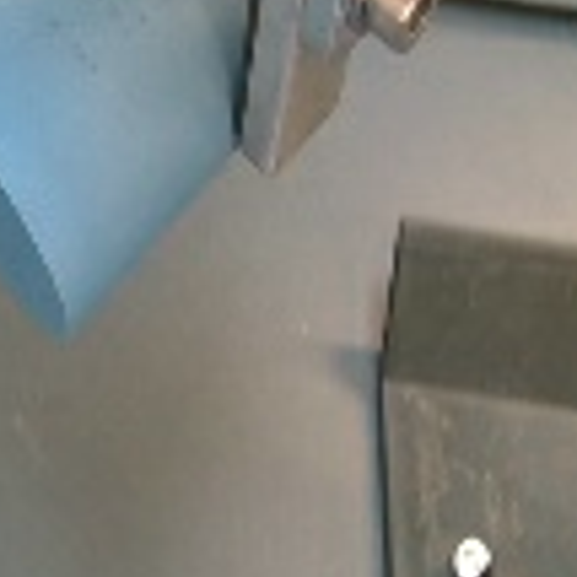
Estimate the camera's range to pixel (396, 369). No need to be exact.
Roughly 29 cm

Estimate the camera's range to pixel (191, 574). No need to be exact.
Roughly 26 cm

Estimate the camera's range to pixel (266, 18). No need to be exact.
Roughly 12 cm

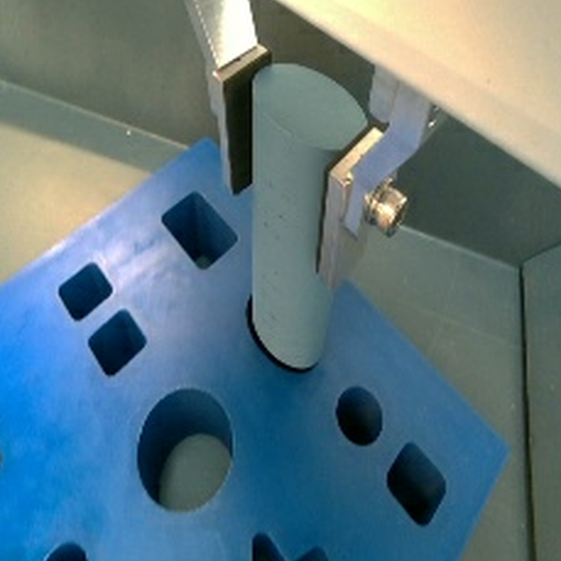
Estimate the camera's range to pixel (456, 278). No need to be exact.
Roughly 29 cm

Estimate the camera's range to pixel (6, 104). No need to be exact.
Roughly 35 cm

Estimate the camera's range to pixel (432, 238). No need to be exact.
Roughly 31 cm

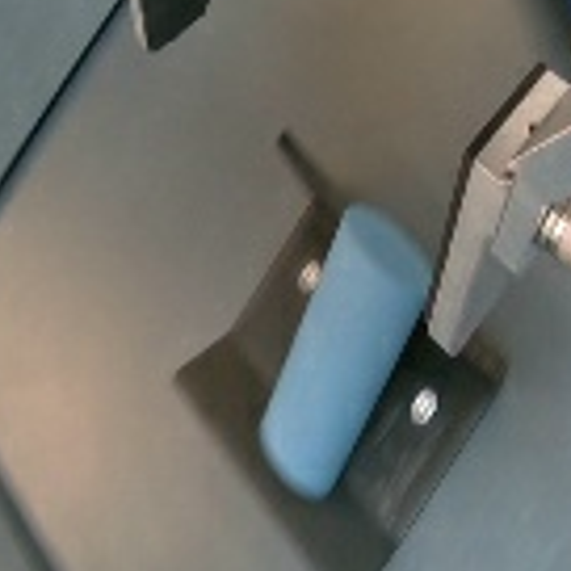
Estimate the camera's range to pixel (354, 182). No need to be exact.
Roughly 35 cm

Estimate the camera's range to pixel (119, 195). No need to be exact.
Roughly 39 cm

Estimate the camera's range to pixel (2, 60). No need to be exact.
Roughly 40 cm

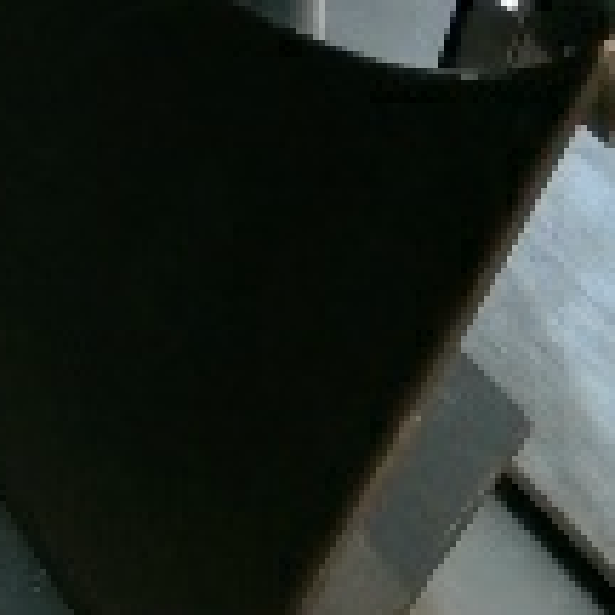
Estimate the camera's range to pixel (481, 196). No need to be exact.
Roughly 10 cm

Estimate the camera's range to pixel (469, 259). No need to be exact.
Roughly 10 cm

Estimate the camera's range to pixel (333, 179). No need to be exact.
Roughly 10 cm

